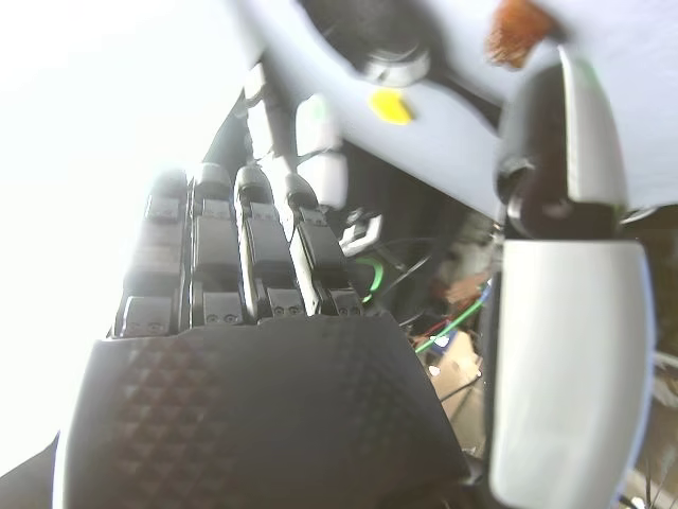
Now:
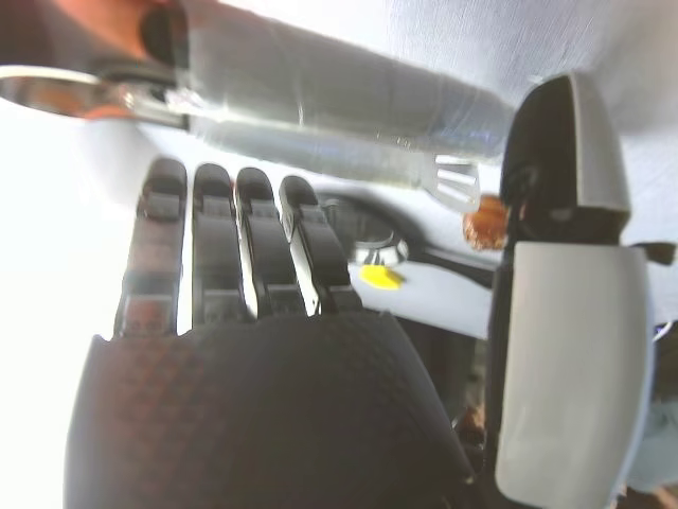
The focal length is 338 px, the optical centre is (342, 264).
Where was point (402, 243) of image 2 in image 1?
[424, 55]
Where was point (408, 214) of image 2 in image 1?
[438, 17]
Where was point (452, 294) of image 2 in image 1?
[461, 141]
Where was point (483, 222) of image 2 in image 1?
[508, 25]
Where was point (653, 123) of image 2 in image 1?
out of view
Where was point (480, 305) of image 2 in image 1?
[484, 160]
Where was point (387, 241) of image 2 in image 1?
[409, 51]
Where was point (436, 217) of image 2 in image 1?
[466, 26]
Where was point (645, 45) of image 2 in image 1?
out of view
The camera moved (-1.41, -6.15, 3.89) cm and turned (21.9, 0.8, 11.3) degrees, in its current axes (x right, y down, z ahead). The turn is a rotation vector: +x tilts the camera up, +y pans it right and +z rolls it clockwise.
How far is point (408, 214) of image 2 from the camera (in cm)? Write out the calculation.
Match in image 1: (438, 17)
Lens distortion: too large to triangulate
Depth by eye ~ 32.0 cm
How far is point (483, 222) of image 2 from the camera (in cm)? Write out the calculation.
Match in image 1: (508, 25)
Lens distortion: too large to triangulate
Depth by eye ~ 24.5 cm
